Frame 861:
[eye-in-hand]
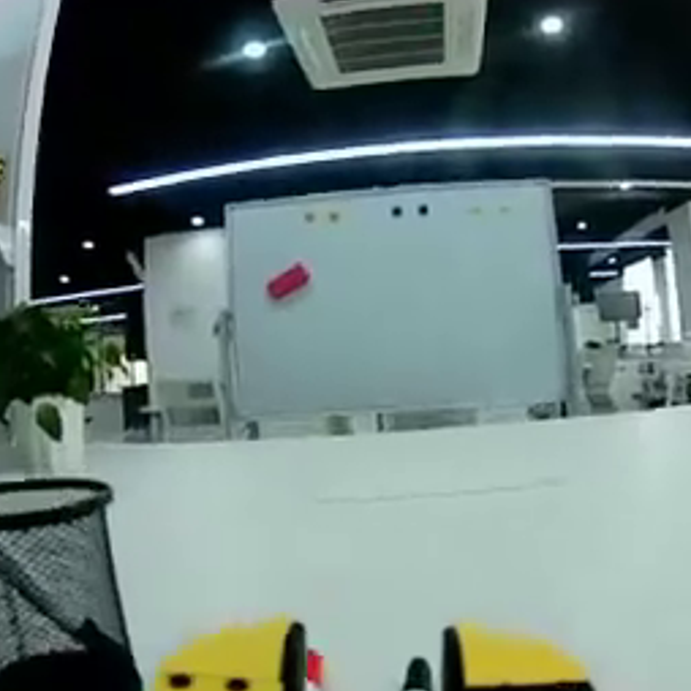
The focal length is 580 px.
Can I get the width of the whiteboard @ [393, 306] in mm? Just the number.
588
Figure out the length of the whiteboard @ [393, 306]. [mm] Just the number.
888
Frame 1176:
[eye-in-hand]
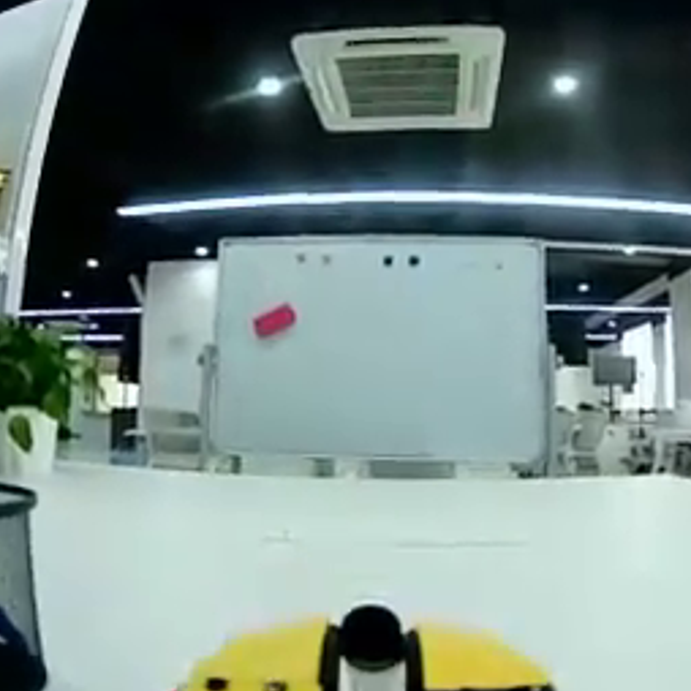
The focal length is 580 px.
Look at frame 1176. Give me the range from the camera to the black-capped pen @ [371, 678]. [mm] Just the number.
111
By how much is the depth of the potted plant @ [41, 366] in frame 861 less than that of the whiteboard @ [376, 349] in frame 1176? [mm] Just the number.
611
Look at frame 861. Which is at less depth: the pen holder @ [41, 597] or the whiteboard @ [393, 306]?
pen holder
